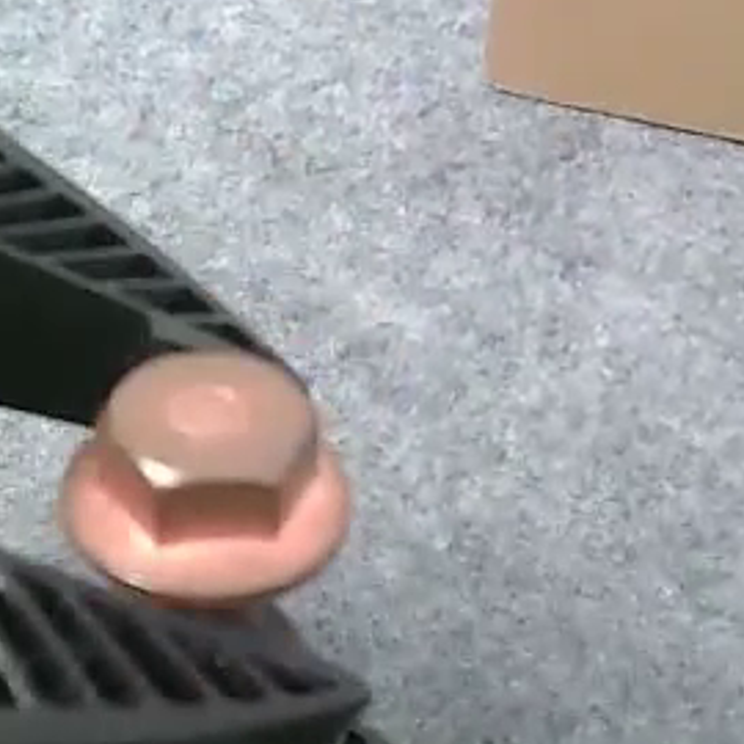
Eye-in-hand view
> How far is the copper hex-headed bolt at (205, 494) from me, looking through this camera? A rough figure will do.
It's 8 centimeters away.
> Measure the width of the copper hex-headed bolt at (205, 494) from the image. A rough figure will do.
I'd estimate 2 centimeters.
